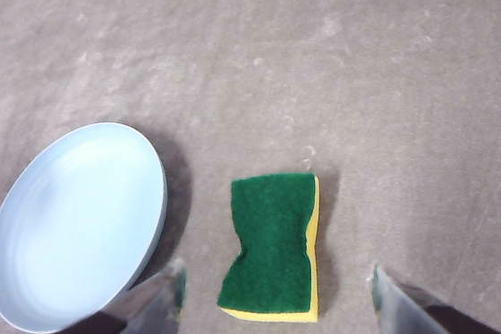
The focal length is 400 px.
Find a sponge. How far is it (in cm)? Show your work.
Pixel: (269, 284)
Edges: (267, 320), (269, 174)
Apparent size = sqrt((269 - 267)^2 + (320 - 174)^2) = 146 px
Physical size ≈ 10.1 cm
Depth = focal length * physical size / apparent size = 400 * 10.1 / 146 = 27.7 cm
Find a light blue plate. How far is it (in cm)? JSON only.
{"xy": [77, 227], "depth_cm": 39.5}
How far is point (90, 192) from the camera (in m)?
0.41
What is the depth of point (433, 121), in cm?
30.9
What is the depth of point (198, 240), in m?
0.34
